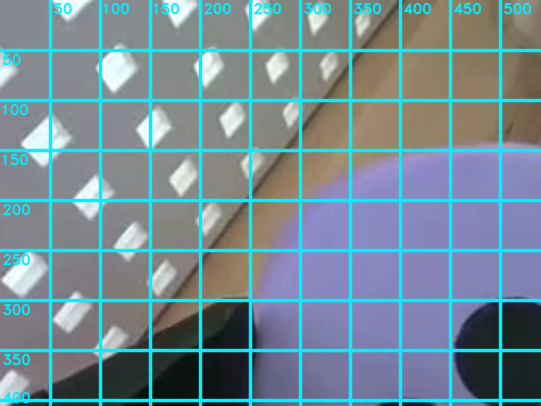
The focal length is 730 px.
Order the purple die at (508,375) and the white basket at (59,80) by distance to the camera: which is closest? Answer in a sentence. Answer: It's the purple die.
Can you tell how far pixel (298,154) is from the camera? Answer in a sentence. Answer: It's 218mm away.
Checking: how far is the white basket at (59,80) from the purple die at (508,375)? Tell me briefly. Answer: About 98mm apart.
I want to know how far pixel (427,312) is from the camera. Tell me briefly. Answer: 101mm or so.
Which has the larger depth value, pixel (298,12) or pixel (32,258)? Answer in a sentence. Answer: Pixel (298,12) sits farther back.
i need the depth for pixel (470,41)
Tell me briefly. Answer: 225mm.
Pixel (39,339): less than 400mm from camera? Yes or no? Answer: Yes
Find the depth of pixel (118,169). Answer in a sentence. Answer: Pixel (118,169) sits about 169mm away.
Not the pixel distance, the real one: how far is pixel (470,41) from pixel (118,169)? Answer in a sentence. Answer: It's about 118mm.
